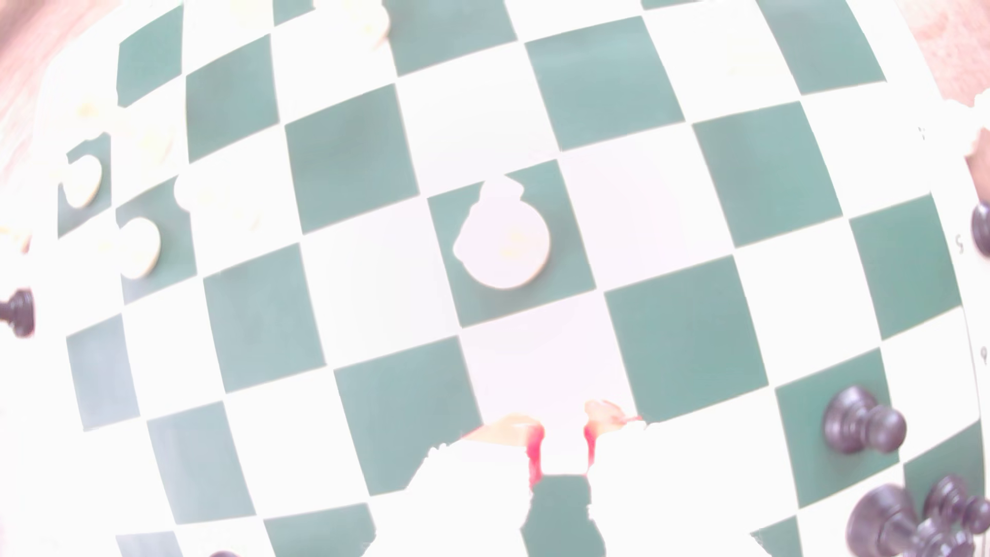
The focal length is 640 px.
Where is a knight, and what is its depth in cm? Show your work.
Location: (504, 241)
Edges: (484, 284), (525, 201)
Size in pixels = √((525 - 484)² + (284 - 201)²) = 93 px
Physical size ≈ 2.3 cm
Distance = focal length × physical size / size in pixels = 640 × 2.3 / 93 = 15.8 cm
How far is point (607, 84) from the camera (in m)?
0.167
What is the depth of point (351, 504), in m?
0.160
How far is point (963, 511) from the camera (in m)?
0.118
